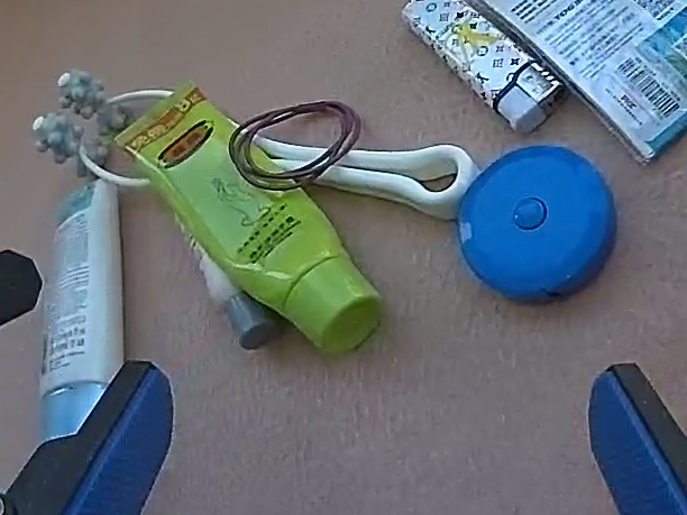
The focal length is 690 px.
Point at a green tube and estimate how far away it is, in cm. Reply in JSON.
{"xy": [276, 244], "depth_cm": 23.8}
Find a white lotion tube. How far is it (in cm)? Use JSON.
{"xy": [83, 304], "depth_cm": 27.9}
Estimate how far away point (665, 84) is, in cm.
20.8
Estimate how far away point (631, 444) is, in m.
0.093
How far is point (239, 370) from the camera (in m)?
0.253
